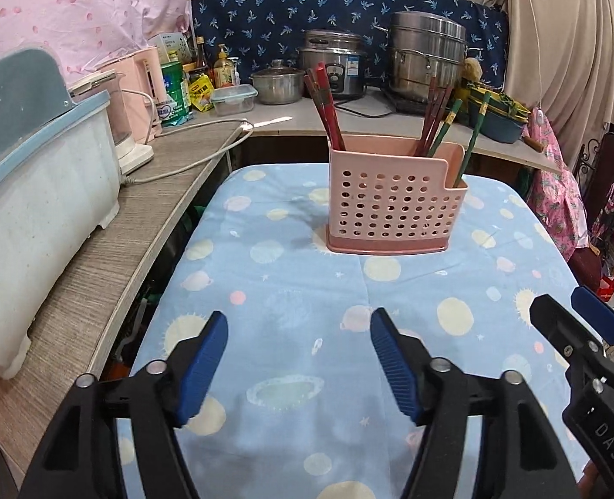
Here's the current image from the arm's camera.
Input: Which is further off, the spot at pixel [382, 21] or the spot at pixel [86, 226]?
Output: The spot at pixel [382, 21].
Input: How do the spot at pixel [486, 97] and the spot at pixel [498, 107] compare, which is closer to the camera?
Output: The spot at pixel [486, 97].
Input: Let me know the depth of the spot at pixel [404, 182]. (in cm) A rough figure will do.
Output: 29 centimetres.
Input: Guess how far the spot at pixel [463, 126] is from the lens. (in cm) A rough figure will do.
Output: 75 centimetres.
